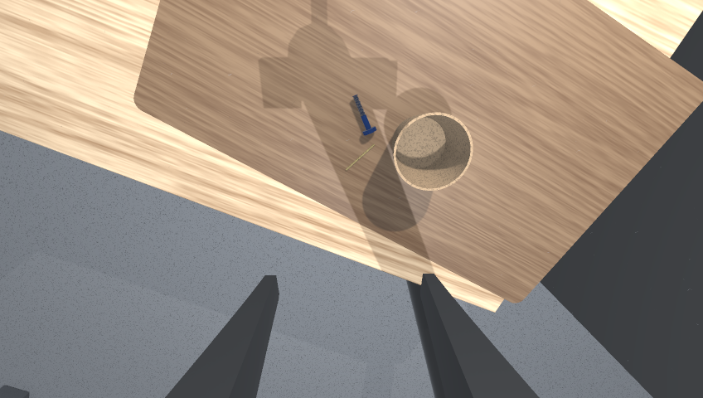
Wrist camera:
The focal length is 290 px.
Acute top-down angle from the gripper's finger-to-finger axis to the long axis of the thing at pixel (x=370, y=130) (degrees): 66°
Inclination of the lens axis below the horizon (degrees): 71°
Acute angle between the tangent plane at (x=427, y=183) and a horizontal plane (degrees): 86°
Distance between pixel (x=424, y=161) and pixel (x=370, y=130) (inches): 3.6 inches
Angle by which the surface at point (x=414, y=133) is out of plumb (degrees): 90°
